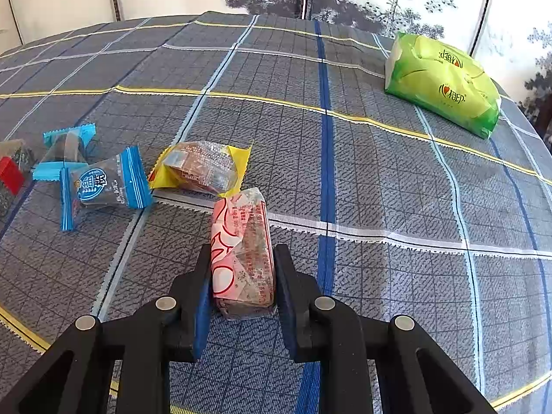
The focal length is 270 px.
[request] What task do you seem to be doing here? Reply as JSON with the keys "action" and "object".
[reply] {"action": "grasping", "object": "red-and-white wrapped snack"}
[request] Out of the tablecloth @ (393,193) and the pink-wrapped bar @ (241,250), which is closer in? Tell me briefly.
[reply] The pink-wrapped bar, it seems.
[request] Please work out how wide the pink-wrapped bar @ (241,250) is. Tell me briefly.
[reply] Approximately 0.9 inches.
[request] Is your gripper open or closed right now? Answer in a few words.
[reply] Partly open, around a wrapped item
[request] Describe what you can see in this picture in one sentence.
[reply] A black two-fingered gripper is around a small red-and-white wrapped item on a blue-grey striped cloth, with a few blue and yellow wrapped snacks to the left and a green packet at the upper right.
